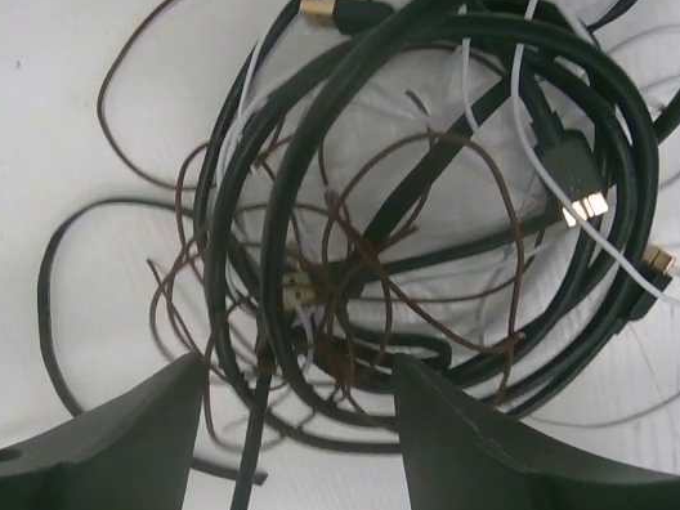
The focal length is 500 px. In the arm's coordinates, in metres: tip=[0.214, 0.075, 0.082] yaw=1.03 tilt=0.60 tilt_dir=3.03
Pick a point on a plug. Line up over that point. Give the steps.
Plug: at (568, 160)
Going straight down, the gripper lands at: (335, 305)
Gap right in the picture ~ 0.076 m
Gap up in the picture ~ 0.057 m
Picture right, in the arm's axes = (cos(yaw), sin(yaw)) = (cos(1.03), sin(1.03)) = (0.515, 0.857)
Picture up, in the arm's axes = (-sin(yaw), cos(yaw)) = (-0.857, 0.515)
Move = gap right * picture right + gap up * picture up = 0.076 * (0.515, 0.857) + 0.057 * (-0.857, 0.515) = (-0.010, 0.094) m
Goal = tip + move = (0.214, 0.075) + (-0.010, 0.094) = (0.204, 0.169) m
Length of the move = sqrt((-0.010)**2 + 0.094**2) = 0.095 m
Lined up already (within 0.02 m)? 0.095 >= 0.02, so no
